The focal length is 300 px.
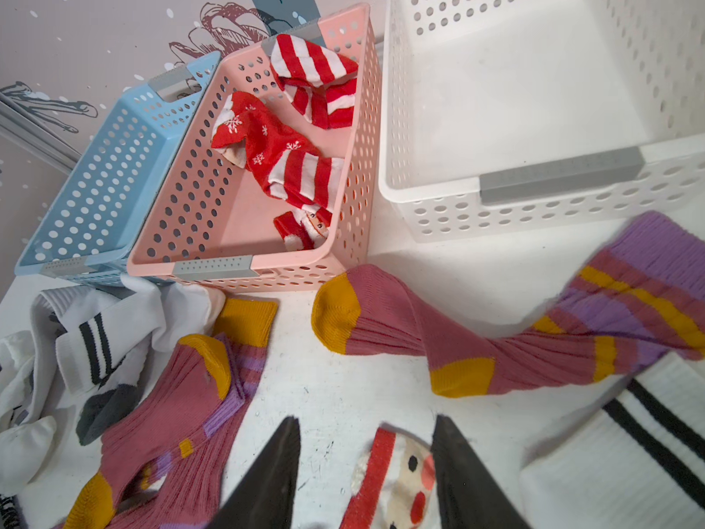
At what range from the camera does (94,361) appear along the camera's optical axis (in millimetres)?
343

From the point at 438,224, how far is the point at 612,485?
0.584 feet

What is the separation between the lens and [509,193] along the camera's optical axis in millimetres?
176

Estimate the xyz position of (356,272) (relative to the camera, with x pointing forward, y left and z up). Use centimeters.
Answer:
(23.8, -0.4, -0.6)

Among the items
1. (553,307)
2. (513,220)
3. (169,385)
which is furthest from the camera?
(169,385)

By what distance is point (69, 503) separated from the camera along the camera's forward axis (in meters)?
0.298

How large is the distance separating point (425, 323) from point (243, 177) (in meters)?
0.325

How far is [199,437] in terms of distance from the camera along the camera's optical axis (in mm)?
258

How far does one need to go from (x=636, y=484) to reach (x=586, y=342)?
7.1 centimetres

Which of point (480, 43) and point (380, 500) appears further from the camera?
point (480, 43)

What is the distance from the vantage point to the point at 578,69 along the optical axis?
0.915 ft

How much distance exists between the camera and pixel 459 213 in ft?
0.706

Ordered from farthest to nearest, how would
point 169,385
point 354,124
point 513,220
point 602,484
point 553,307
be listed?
point 169,385, point 354,124, point 513,220, point 553,307, point 602,484

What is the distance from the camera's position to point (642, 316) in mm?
175

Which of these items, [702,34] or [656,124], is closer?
[702,34]

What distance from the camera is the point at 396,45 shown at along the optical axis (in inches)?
11.72

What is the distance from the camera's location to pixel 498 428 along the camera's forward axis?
19.4 centimetres

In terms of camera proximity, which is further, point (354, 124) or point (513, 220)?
point (354, 124)

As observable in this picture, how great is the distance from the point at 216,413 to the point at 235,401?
0.022 metres

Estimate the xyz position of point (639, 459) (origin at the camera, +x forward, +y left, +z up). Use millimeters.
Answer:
(162, -159, -101)

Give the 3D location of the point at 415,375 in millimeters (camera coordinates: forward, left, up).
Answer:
(227, -48, -78)

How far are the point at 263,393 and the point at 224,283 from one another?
10.3 centimetres

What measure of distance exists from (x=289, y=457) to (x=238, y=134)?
1.133ft
